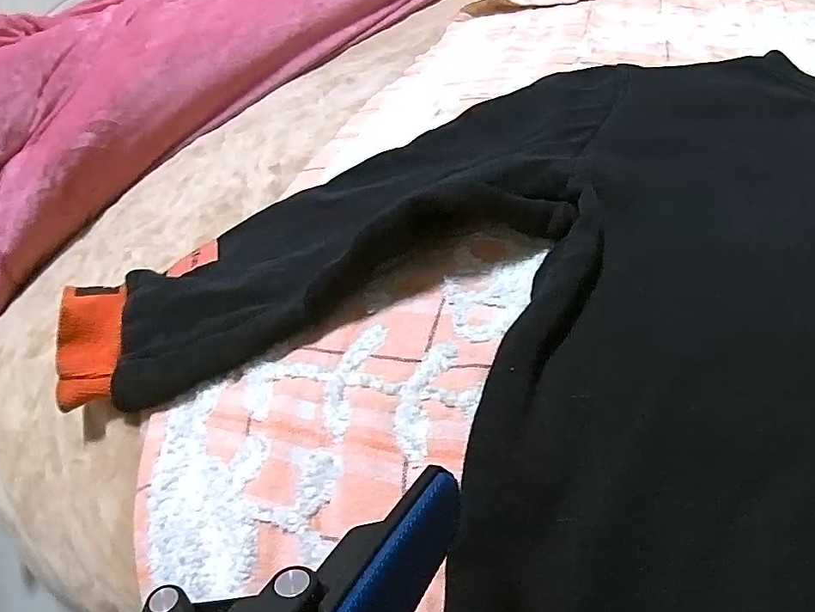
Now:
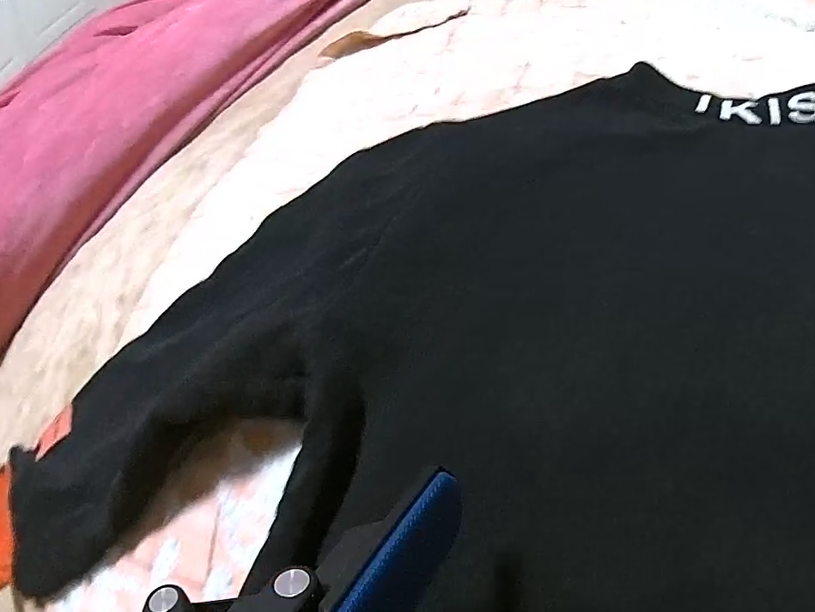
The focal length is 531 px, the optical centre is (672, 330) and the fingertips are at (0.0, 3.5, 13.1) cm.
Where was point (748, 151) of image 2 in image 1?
out of view
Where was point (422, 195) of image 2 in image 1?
[631, 108]
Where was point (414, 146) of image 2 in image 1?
[609, 76]
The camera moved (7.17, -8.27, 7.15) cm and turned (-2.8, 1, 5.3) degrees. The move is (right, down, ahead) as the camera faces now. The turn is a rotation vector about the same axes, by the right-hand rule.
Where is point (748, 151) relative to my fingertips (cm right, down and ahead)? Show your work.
In image 1: out of view, so can't triangulate
Depth ≈ 25.6 cm
Right of the camera ≈ 3.8 cm
Down from the camera ≈ -9.0 cm
Offset = (right, down, depth) − fingertips = (3.8, -9.0, 25.6) − (0.0, 3.5, 13.1) = (3.8, -12.5, 12.5) cm
Between the fingers? no
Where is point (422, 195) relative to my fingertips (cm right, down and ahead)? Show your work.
In image 1: (631, 108)
Lens distortion: too large to triangulate
Depth ≈ 21.7 cm
Right of the camera ≈ -11.4 cm
Down from the camera ≈ -6.1 cm
Offset = (right, down, depth) − fingertips = (-11.4, -6.1, 21.7) − (0.0, 3.5, 13.1) = (-11.4, -9.6, 8.6) cm
Between the fingers? no
